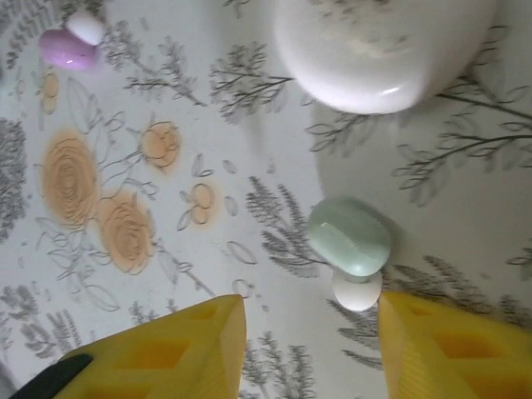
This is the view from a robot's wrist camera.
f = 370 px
If this photo were printed on thin paper and held up to a light, would the mint earbud at (351, 237) look to the left or right of the purple bud when seen from the back?
Answer: left
To pan the camera from the mint earbud at (351, 237) toward the purple bud, which way should it not turn, right or left?
Answer: right
To turn away from the pale closed case at (385, 22), should the wrist camera pan left or right?
Answer: left
If someone looks at this photo as it is, which side, left or right, should they search for the pale closed case at (385, 22)?
Answer: right
